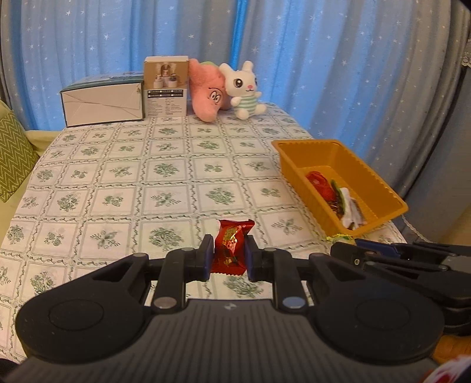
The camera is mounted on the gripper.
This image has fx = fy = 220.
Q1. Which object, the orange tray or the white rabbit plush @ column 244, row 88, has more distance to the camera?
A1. The white rabbit plush.

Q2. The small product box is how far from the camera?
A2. 0.594 metres.

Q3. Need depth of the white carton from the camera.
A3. 0.548 metres.

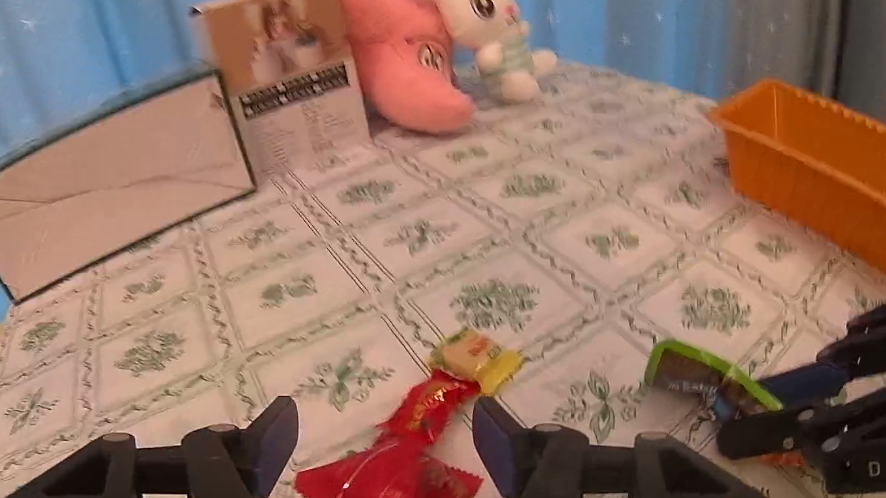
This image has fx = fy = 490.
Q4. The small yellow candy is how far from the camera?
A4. 0.234 metres.

